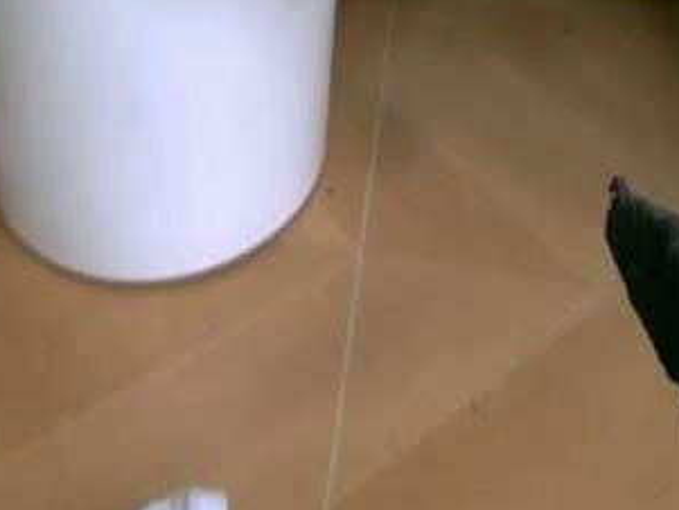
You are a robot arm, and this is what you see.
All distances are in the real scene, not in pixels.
Quick check: how far is the spot at (362, 192) from the spot at (454, 258)? Round it. -> 10 cm
ok so the spot at (362, 192) and the spot at (262, 346), which one is further away from the camera in this shot -> The spot at (362, 192)
is the spot at (506, 328) behind the spot at (533, 95) depth-wise -> No
I'd like the distance from the camera to the spot at (438, 296). Round it. -> 63 cm
I want to know how far the spot at (454, 258) is from the camera. Round it. -> 66 cm
In this picture, how far from the camera is the spot at (332, 186)? Round it. -> 71 cm
